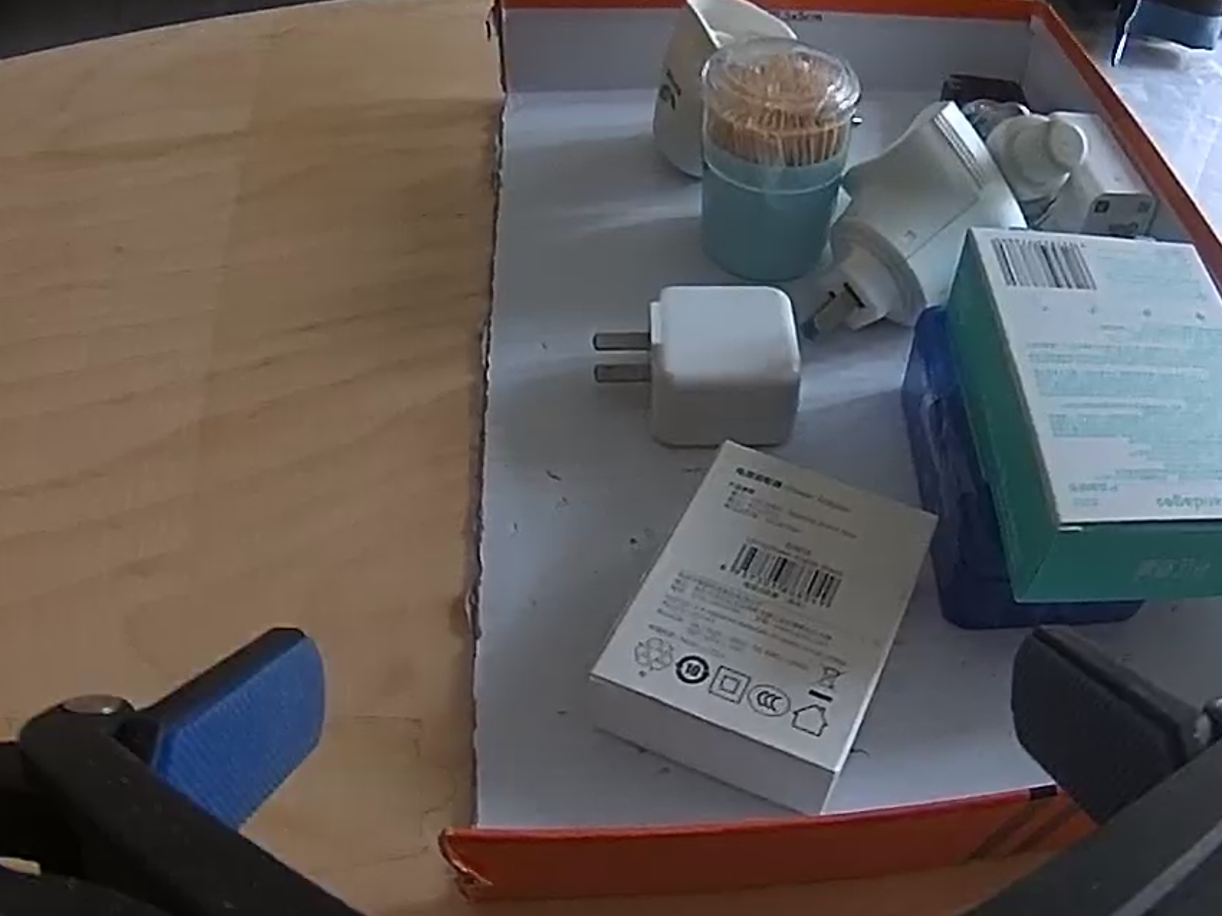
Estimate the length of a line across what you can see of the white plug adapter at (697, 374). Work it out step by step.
Real size ≈ 4.3 cm
Endpoints: (697, 286), (697, 446)
Size in pixels = 446 - 286 = 160 px
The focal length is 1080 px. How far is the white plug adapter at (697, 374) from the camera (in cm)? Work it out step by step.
Distance from the camera = focal length × real size / size in pixels = 1080 × 4.3 / 160 = 29.0 cm
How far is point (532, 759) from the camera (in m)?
0.231
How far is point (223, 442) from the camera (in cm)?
29.2
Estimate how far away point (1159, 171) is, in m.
0.326
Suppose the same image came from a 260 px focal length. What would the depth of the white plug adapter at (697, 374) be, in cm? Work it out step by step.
Distance from the camera = focal length × real size / size in pixels = 260 × 4.3 / 160 = 7.0 cm
